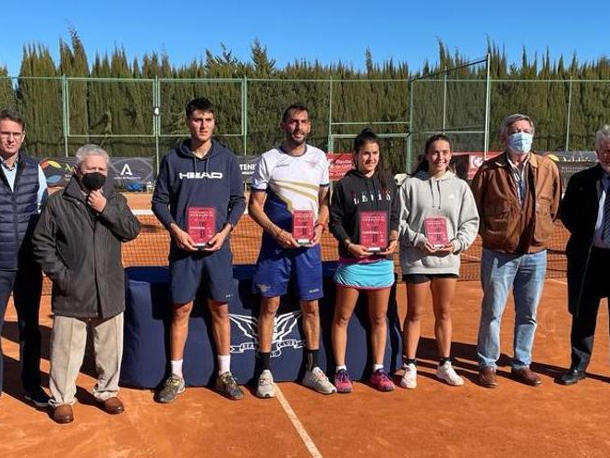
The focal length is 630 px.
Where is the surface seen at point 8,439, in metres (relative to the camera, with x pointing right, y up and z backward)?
(-1.83, -1.30, -3.87)

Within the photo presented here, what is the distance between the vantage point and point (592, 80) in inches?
1063

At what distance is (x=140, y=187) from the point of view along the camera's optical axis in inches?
857

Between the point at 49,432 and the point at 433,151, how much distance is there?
3.25 m

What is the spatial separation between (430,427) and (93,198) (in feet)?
8.63

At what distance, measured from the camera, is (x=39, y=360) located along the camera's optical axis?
4.41 metres

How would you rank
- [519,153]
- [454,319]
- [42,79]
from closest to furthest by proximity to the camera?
[519,153] → [454,319] → [42,79]

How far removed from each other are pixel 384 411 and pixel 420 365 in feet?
3.45

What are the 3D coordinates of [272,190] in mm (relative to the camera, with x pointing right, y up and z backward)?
(-235, 278, -4520)

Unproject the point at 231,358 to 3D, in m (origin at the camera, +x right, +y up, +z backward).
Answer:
(-0.56, -0.98, -4.80)

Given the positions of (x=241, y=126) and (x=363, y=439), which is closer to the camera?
(x=363, y=439)

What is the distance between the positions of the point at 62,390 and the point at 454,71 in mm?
15198

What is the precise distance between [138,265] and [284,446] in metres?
6.30

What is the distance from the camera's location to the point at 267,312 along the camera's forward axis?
15.2 ft

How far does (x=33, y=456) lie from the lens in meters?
3.66

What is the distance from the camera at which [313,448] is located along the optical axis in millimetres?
3826

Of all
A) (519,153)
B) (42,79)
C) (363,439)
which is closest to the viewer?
(363,439)

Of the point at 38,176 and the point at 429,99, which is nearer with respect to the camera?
the point at 38,176

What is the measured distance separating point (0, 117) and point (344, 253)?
249 cm

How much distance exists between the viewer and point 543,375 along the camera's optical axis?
5.19 m

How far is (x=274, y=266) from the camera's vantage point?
14.8ft

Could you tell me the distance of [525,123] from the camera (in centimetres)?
474

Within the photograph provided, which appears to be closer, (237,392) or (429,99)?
(237,392)
